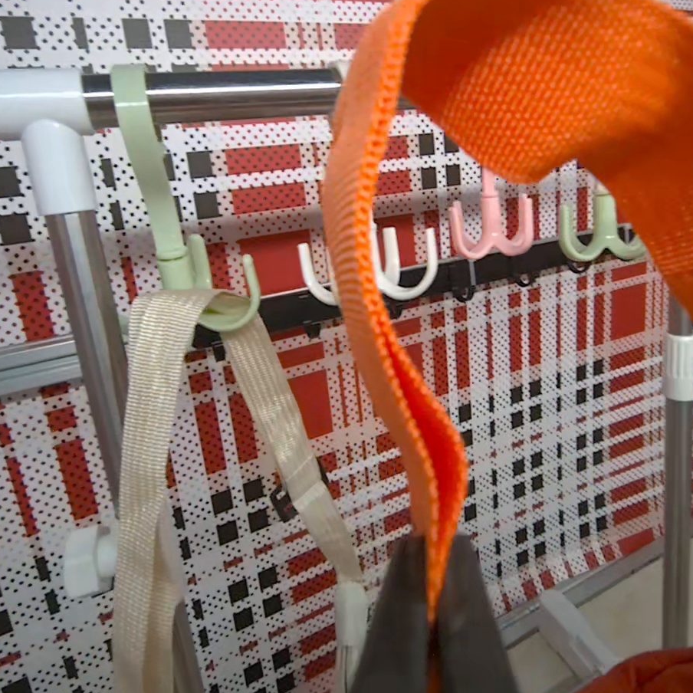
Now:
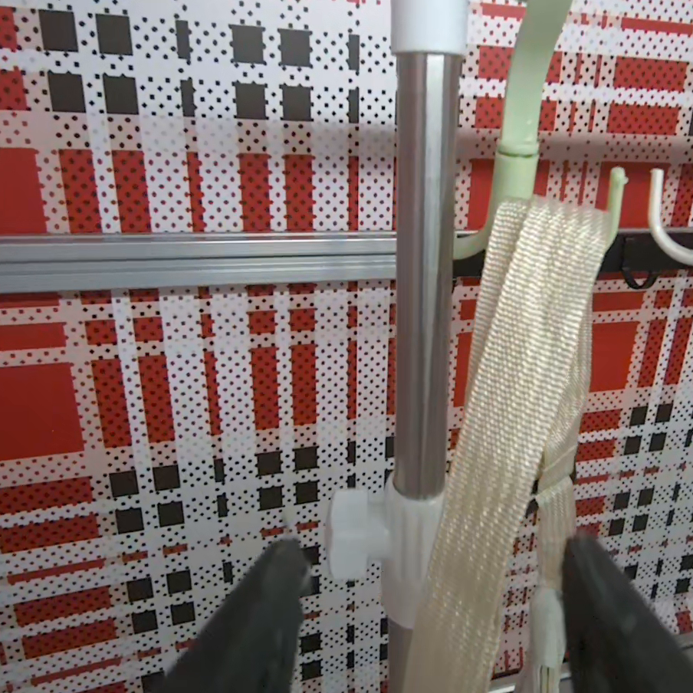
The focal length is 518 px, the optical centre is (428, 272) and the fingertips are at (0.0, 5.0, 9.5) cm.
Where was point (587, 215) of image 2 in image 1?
[193, 296]
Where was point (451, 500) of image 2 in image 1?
[123, 507]
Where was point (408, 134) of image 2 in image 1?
[64, 265]
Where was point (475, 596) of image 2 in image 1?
[145, 569]
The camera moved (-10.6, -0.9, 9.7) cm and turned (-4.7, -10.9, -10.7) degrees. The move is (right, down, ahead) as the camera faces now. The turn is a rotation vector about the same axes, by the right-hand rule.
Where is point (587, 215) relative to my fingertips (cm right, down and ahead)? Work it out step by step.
Same point in image 1: (193, 296)
Lens distortion: small
With the camera's turn undone = (193, 296) rotated by (4.7, 10.9, 10.7) degrees = (306, 221)
Parallax in x = 306 - 587 = -281 px
Pixels from centre = 306 - 428 = -122 px
Depth = (focal length * move right - pixels from centre * move ahead) / parallax = (518 * (-10.6) - (-122) * 9.7) / (-281) = (-5490.8 - (-1183.4)) / (-281) = -4307.4 / (-281) = 15.3 cm
Right of the camera = (x - centre x) * depth / focal length = (587 - 428) * 15.3 / 518 = 4.7 cm
Down from the camera = (y - centre y) * depth / focal length = (215 - 272) * 15.3 / 518 = -1.7 cm
Offset = (right, down, depth) - fingertips = (4.7, -1.7, 15.3) - (0.0, 5.0, 9.5) = (4.7, -6.7, 5.8) cm
Would closing now pinch that exact spot? no
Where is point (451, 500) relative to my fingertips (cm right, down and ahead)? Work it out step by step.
Same point in image 1: (123, 507)
Lens distortion: small
With the camera's turn undone = (123, 507) rotated by (4.7, 10.9, 10.7) degrees = (220, 395)
Parallax in x = 220 - 451 = -231 px
Pixels from centre = 220 - 428 = -208 px
Depth = (focal length * move right - pixels from centre * move ahead) / parallax = (518 * (-10.6) - (-208) * 9.7) / (-231) = (-5490.8 - (-2017.6)) / (-231) = -3473.2 / (-231) = 15.0 cm
Right of the camera: about 0.7 cm
Down from the camera: about 6.2 cm
Offset = (right, down, depth) - fingertips = (0.7, 6.2, 15.0) - (0.0, 5.0, 9.5) = (0.7, 1.2, 5.5) cm
Would closing now pinch that exact spot? no
